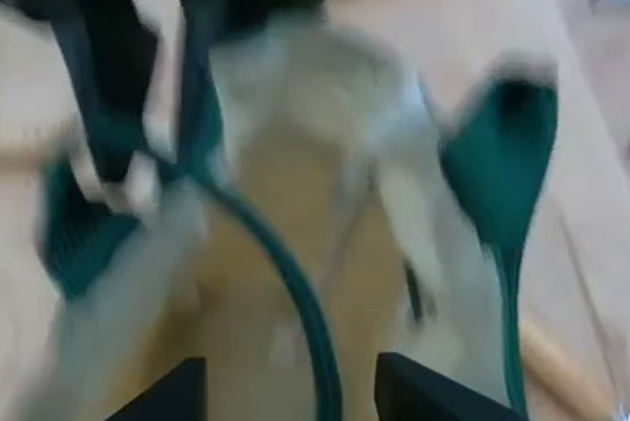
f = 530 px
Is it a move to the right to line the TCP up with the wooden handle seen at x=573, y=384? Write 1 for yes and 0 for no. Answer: 1
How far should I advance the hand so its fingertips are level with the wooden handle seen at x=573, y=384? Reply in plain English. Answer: The along-axis distance from the fingertips to the wooden handle seen at x=573, y=384 works out to 113 millimeters.
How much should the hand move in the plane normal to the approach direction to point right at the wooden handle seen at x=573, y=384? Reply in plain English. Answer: In gripper coordinates, pointing the fingers straight at the wooden handle seen at x=573, y=384 calls for a shift of 142 millimeters right and 71 millimeters down.
